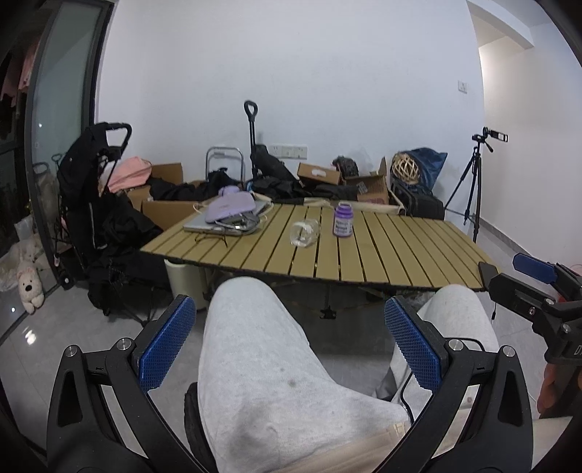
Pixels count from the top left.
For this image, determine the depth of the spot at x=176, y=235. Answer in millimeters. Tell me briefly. The spot at x=176, y=235 lies at roughly 699mm from the camera.
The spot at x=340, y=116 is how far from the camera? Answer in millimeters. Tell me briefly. In camera coordinates, the spot at x=340, y=116 has a depth of 1223mm.
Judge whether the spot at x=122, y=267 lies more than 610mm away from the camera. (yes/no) Yes
